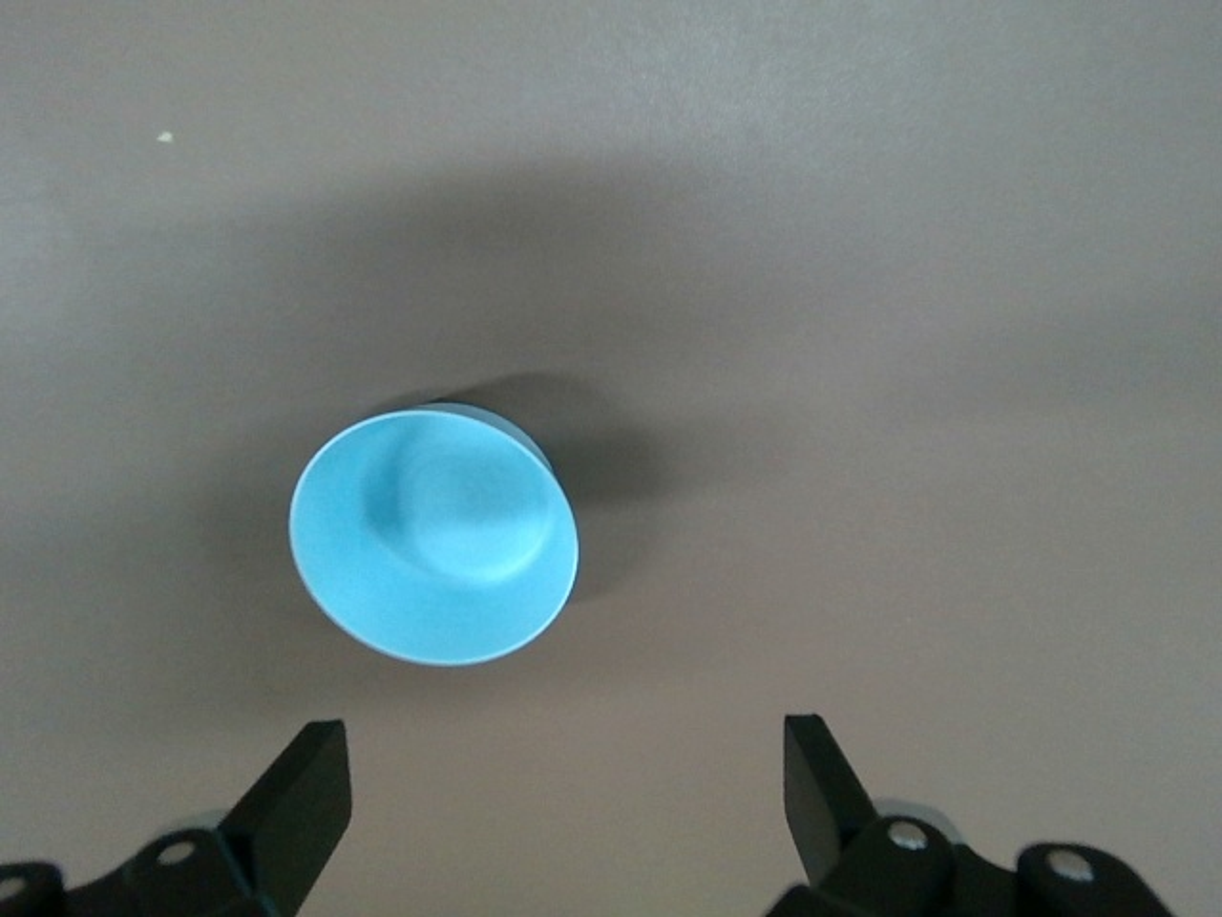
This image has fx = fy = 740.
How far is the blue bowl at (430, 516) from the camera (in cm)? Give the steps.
Real span ≈ 11.9 cm
Opposite edges: (374, 417), (494, 657)
Apparent span = √((494 - 374)² + (657 - 417)²) = 268 px
Depth = focal length × real span / apparent span = 740 × 11.9 / 268 = 32.9 cm
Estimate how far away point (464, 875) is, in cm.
44.8
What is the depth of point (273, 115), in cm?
28.8
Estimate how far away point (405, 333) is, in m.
0.321
